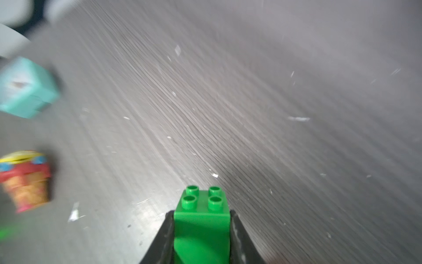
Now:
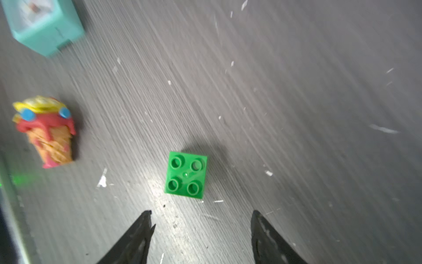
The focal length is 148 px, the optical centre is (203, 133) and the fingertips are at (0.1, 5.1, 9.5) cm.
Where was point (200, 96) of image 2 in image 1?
[151, 124]
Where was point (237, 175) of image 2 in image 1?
[189, 183]
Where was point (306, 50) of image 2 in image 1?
[227, 73]
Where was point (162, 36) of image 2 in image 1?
[120, 85]
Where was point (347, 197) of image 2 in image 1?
[283, 182]
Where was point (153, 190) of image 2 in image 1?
[118, 213]
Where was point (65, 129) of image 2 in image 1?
[40, 174]
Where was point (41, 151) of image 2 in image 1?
[18, 196]
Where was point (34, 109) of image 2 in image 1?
[12, 161]
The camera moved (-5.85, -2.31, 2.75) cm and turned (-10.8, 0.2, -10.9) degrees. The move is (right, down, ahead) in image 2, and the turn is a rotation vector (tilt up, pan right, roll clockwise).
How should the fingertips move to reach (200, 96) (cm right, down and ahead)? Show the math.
In image 1: (151, 124)
Lens distortion: small
With the camera's turn undone = (151, 124) rotated by (10.8, -0.2, 10.9) degrees = (154, 85)
Parallax in x = 154 - 200 = -46 px
Pixels from centre = 154 - 203 = -49 px
Depth = (focal length × move right - pixels from centre × move ahead) / parallax = (148 × (-5.85) - (-49) × 2.75) / (-46) = (-865.8 - (-134.75)) / (-46) = -731.05 / (-46) = 15.9 cm
Right of the camera ≈ -0.3 cm
Down from the camera ≈ -3.6 cm
Offset = (right, down, depth) - fingertips = (-0.3, -3.6, 15.9) - (0.1, 5.1, 9.5) = (-0.4, -8.7, 6.4) cm
Between the fingers? no
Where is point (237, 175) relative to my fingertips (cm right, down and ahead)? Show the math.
In image 1: (189, 183)
Lens distortion: small
With the camera's turn undone = (189, 183) rotated by (10.8, -0.2, 10.9) degrees = (183, 150)
Parallax in x = 183 - 237 = -54 px
Pixels from centre = 183 - 203 = -20 px
Depth = (focal length × move right - pixels from centre × move ahead) / parallax = (148 × (-5.85) - (-20) × 2.75) / (-54) = (-865.8 - (-55)) / (-54) = -810.8 / (-54) = 15.0 cm
Right of the camera ≈ 3.5 cm
Down from the camera ≈ 4.0 cm
Offset = (right, down, depth) - fingertips = (3.5, 4.0, 15.0) - (0.1, 5.1, 9.5) = (3.4, -1.1, 5.5) cm
Between the fingers? no
